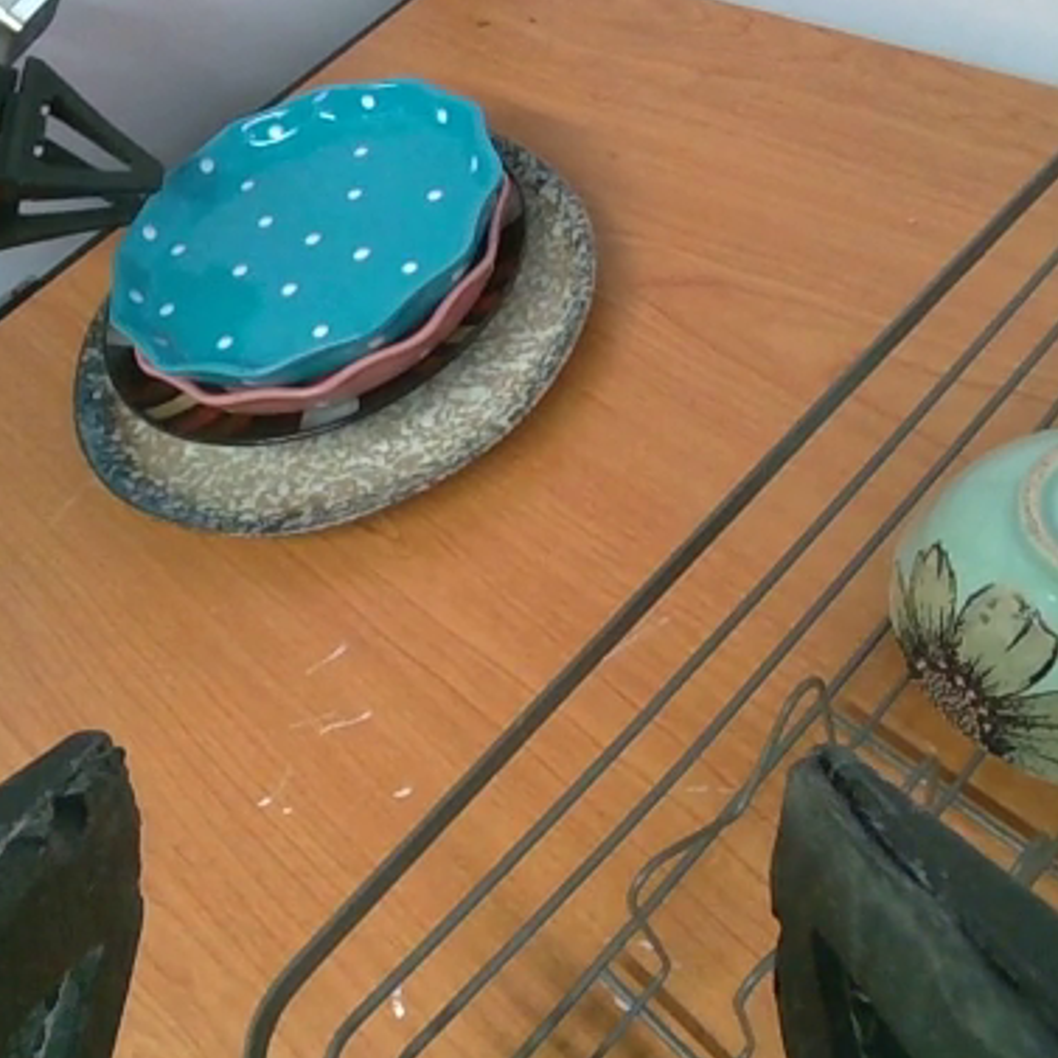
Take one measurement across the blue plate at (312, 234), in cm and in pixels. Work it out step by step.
Actual size ~ 19.2 cm
Edge pixels: (121, 328), (490, 144)
Size in pixels = sqrt((490 - 121)**2 + (328 - 144)**2) = 412 px
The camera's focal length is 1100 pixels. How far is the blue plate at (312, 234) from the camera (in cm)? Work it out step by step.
Depth = focal length * actual size / size in pixels = 1100 * 19.2 / 412 = 51.3 cm
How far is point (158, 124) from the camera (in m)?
0.758
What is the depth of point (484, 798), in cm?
38.8
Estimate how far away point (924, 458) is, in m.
0.423
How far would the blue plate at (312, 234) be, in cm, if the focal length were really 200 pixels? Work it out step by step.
Depth = focal length * actual size / size in pixels = 200 * 19.2 / 412 = 9.3 cm
